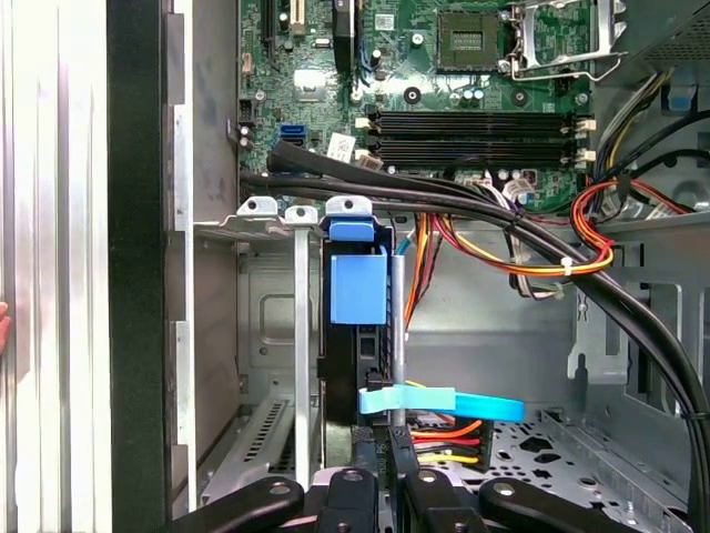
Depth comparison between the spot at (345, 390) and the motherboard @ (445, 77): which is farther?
motherboard @ (445, 77)
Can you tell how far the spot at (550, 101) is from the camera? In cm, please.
30.4
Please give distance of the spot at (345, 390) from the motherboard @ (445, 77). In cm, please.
23.4
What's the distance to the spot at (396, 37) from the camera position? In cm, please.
30.3
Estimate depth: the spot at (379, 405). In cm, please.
16.3
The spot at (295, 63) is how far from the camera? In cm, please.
30.2
